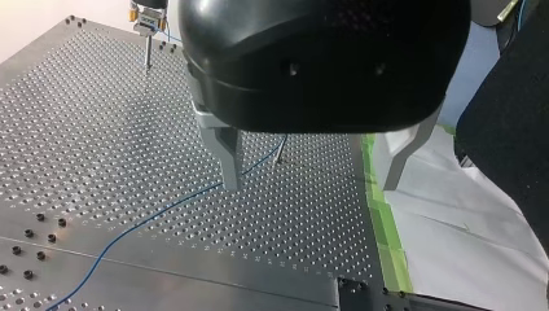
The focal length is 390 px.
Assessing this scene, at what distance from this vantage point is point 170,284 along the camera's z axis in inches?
21.13

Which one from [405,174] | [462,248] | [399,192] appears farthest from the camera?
[405,174]

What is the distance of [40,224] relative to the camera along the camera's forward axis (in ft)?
1.805

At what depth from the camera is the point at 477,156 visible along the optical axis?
106.2 centimetres

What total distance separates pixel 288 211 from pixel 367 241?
0.152m

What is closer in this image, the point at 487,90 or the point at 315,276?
the point at 315,276

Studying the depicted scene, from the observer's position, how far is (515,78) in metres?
0.971

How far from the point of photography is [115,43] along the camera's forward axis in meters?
1.003

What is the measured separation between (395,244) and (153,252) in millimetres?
427

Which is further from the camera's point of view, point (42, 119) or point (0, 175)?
point (42, 119)

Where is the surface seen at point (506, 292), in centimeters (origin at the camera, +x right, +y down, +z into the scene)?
(41.7, 22.8, 72.3)

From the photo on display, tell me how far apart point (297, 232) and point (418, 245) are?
245mm

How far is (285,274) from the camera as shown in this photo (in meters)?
0.605

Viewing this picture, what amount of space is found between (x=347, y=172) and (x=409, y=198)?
0.479ft

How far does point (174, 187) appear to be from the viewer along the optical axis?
0.678 metres

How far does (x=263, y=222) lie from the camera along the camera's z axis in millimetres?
675

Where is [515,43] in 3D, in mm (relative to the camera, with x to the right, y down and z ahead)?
(596, -313, 992)
